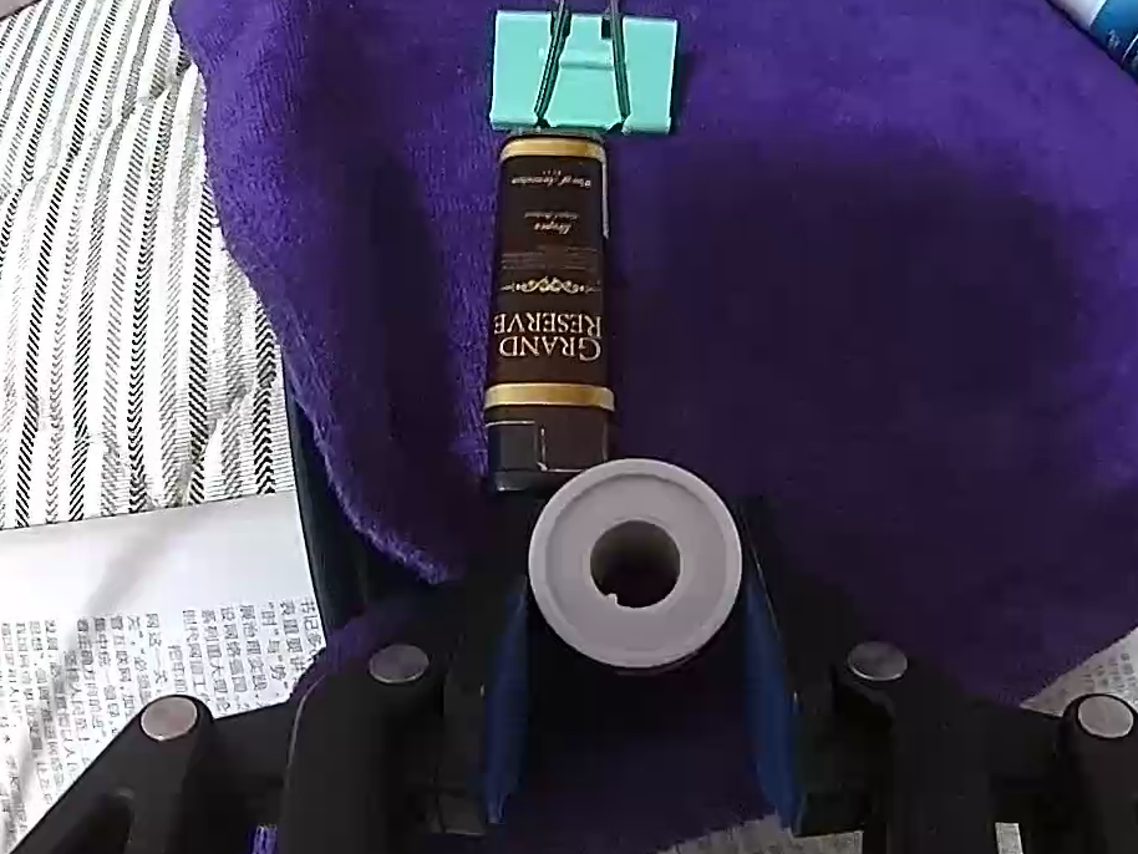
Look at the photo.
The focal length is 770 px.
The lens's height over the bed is 14 centimeters.
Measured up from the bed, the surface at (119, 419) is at 0 centimeters.
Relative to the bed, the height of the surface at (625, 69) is 2 centimeters.
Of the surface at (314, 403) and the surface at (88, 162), the surface at (88, 162) is lower.
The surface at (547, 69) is 2 centimeters above the bed.
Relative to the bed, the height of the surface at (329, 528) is 4 centimeters.
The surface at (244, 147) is 4 centimeters above the bed.
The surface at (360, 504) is 3 centimeters above the bed.
